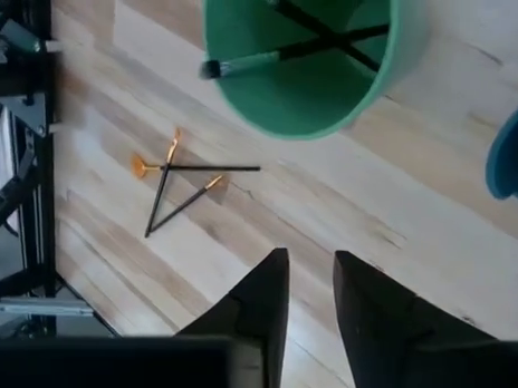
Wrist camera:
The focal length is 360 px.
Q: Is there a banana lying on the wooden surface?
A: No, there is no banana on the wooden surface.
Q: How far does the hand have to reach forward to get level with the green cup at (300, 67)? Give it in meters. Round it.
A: ~0.11 m.
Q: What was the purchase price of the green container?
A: The photo does not show the price of the green container, so it cannot be determined.
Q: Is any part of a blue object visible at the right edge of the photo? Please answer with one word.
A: Yes
